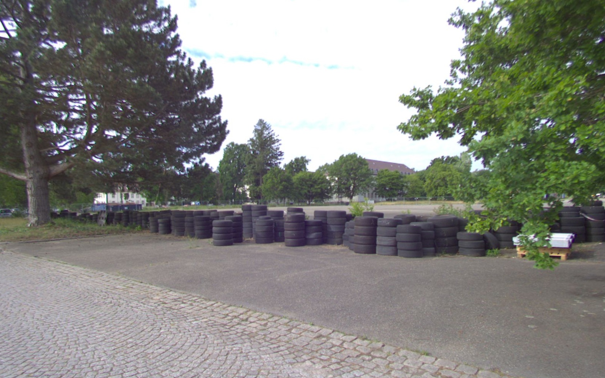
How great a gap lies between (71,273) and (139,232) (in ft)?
41.0

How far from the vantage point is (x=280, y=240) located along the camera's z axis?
13.4 m

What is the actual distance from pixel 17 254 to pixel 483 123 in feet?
46.6

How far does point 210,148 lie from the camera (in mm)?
21413

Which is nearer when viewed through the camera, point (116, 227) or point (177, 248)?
point (177, 248)

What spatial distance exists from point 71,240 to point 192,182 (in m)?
6.97

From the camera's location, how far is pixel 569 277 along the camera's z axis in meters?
6.91

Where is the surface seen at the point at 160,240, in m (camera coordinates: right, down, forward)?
(-5.88, 2.09, 15.46)

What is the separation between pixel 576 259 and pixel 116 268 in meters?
10.8

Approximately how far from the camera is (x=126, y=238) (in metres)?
17.3

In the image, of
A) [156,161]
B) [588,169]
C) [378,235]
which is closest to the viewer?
[588,169]

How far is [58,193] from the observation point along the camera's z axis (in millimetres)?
26577

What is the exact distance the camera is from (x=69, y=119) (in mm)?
24947

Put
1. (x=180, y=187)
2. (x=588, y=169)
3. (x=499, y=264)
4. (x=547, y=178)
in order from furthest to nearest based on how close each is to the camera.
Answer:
1. (x=180, y=187)
2. (x=499, y=264)
3. (x=547, y=178)
4. (x=588, y=169)

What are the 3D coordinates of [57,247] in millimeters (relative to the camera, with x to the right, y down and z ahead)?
(-9218, 2141, 13960)

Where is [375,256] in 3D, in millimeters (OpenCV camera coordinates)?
(1901, 1715, 9876)

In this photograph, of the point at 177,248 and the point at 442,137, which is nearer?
the point at 442,137

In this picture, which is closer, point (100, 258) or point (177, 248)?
point (100, 258)

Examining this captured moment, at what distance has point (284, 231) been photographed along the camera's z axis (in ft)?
43.9

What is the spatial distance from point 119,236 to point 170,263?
1080cm

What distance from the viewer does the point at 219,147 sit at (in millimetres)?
21296

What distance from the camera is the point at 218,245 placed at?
1245 cm

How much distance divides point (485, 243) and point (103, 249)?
11.9 meters
